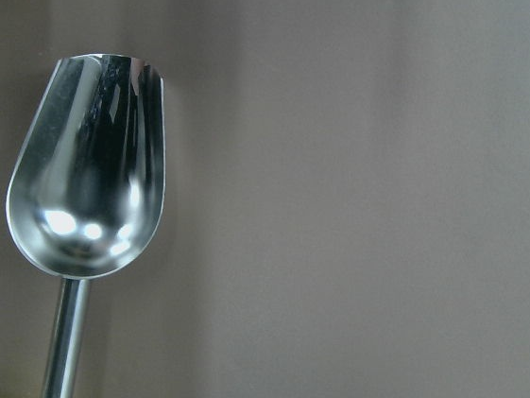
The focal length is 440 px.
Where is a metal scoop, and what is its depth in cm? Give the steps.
Pixel: (84, 206)
Endpoints: (7, 199), (145, 247)
Apparent size = √((145 − 7)² + (247 − 199)²) = 146 px
True size ≈ 9.1 cm
Distance from the camera = focal length × true size / apparent size = 440 × 9.1 / 146 = 27.4 cm
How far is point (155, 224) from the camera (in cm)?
28.2
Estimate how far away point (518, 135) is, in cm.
30.9
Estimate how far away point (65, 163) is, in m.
0.274
